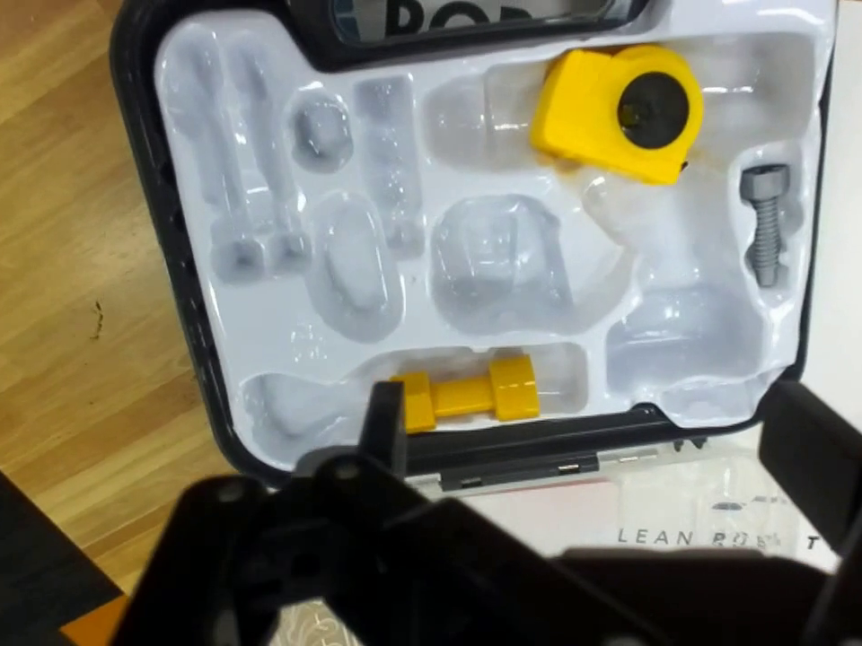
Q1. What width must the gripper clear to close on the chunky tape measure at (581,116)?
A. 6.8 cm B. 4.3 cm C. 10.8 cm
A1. A. 6.8 cm

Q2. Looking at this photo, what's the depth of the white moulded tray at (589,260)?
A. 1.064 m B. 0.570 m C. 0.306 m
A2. C. 0.306 m

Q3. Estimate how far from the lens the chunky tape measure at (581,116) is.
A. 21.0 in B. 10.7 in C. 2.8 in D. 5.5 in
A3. B. 10.7 in

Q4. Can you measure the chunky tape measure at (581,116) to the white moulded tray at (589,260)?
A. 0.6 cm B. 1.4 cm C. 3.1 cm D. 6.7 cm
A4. D. 6.7 cm

